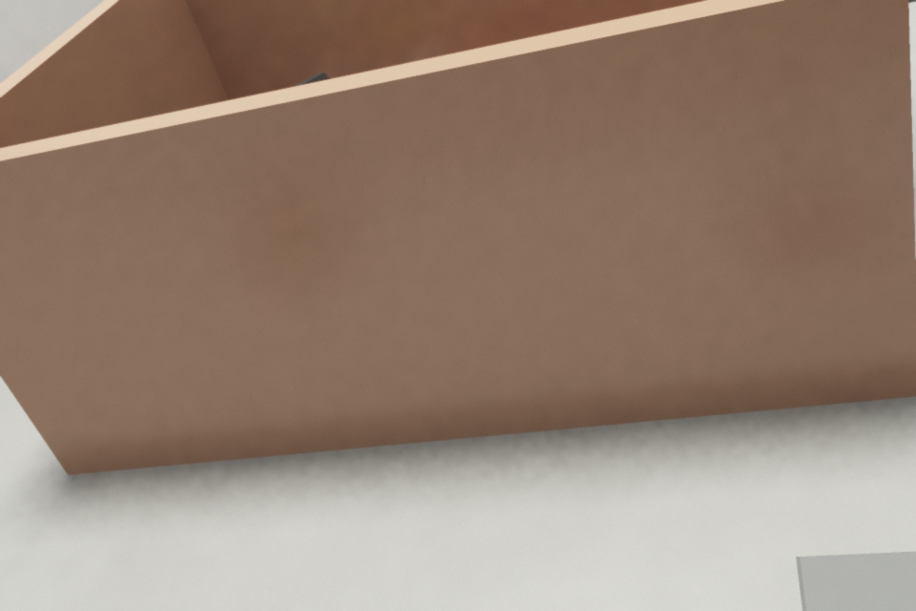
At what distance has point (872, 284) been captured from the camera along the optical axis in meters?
0.37

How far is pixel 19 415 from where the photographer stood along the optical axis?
56.9 cm

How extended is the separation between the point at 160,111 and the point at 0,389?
0.631 feet

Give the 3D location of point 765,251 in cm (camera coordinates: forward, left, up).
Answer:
(36.6, -11.3, 2.0)

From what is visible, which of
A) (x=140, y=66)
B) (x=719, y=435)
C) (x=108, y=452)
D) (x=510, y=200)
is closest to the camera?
(x=510, y=200)

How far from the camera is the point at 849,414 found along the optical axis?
15.59 inches

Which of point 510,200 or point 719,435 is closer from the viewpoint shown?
point 510,200

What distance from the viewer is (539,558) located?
1.248 ft

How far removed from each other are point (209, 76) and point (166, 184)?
30.3cm

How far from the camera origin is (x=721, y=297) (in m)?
0.38

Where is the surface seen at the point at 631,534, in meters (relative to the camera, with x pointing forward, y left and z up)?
(0.378, -0.065, -0.086)

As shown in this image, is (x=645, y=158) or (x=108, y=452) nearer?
(x=645, y=158)

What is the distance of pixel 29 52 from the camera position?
3.05 meters

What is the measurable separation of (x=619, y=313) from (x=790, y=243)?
0.228 ft

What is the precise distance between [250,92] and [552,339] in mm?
369

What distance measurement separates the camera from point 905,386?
392 mm

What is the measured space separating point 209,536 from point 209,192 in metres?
0.15

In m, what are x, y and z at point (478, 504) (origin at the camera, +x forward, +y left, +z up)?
(0.412, -0.008, -0.082)

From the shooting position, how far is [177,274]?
41.8cm

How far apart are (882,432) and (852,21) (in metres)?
0.16

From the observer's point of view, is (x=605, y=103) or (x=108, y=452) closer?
(x=605, y=103)

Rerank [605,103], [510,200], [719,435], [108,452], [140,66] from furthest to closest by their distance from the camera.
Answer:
[140,66] > [108,452] > [719,435] > [510,200] > [605,103]

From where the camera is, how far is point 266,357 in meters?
0.44
